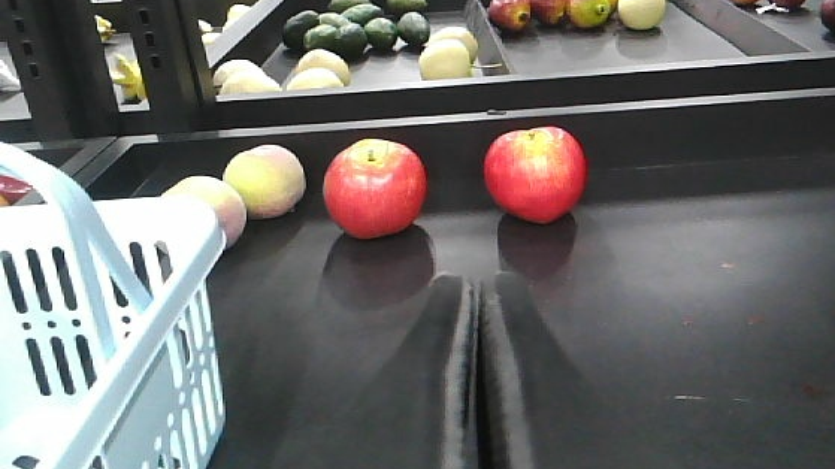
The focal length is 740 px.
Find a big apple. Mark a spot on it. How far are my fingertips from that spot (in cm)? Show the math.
Where the fingertips would meet: pixel (476, 330), depth ≈ 12.0 cm
Big apple: pixel (377, 182), depth ≈ 67.2 cm
Forward = object depth − fingertip depth = 67.2 − 12.0 = 55.2 cm
Right of the fingertips ≈ -9.0 cm
Down from the fingertips ≈ 0.3 cm
Total distance = √(forward² + right² + down²) = √(55.2² + (-9.0)² + 0.3²) = 55.9 cm
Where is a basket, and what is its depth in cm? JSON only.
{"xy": [111, 405], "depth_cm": 30.6}
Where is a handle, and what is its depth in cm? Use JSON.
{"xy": [64, 196], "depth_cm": 30.2}
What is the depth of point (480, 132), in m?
0.797
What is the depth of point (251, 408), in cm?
50.7
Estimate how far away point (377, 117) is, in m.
0.910
